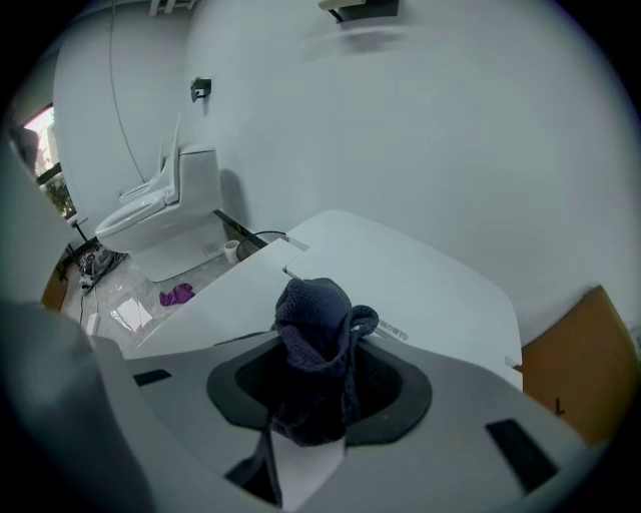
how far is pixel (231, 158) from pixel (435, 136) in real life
93cm.
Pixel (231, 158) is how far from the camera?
69cm.
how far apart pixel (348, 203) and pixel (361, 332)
40cm.
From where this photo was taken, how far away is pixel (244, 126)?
52cm.
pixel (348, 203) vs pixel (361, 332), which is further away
Pixel (348, 203).
